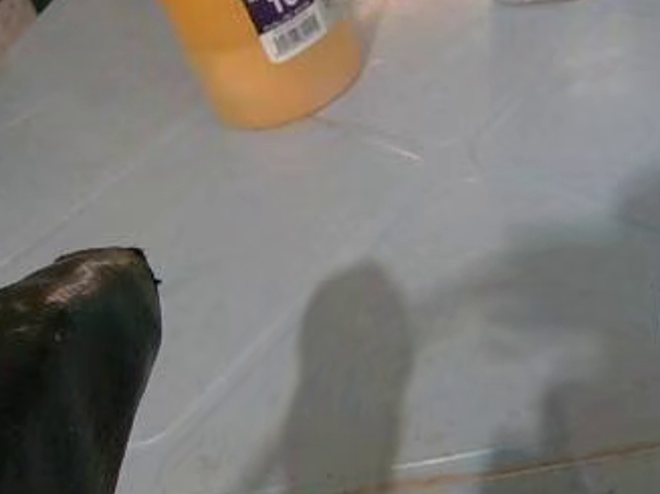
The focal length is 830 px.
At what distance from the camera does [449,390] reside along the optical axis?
156 millimetres

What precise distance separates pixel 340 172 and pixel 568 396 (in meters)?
0.104

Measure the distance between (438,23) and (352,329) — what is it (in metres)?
0.148

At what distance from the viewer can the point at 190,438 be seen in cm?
16.8

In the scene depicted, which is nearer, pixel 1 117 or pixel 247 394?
pixel 247 394

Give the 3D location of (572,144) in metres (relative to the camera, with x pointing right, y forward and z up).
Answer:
(0.060, 0.202, 0.026)

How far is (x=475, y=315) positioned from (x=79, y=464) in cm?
10.4

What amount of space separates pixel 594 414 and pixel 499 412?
17mm

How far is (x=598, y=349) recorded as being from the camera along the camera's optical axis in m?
0.150

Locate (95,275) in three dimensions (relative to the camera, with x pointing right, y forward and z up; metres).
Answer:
(-0.024, 0.086, -0.003)

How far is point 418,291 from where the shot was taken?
17.9 centimetres

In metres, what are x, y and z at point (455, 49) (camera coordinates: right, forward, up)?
(0.040, 0.264, 0.064)

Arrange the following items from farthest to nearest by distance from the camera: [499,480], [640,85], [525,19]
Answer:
1. [525,19]
2. [640,85]
3. [499,480]

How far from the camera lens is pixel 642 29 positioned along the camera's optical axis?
0.236m

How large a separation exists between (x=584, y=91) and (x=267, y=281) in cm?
10.0

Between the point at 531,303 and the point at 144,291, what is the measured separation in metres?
0.092

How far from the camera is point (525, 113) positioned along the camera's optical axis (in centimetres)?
22.0

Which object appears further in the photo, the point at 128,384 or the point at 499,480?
the point at 499,480

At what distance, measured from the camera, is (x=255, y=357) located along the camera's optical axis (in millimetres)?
181

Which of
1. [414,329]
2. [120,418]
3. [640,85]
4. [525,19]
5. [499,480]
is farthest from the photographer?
[525,19]

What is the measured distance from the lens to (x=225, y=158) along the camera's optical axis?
25.7 cm

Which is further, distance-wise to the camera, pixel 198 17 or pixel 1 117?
pixel 1 117

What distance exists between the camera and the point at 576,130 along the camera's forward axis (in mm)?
206
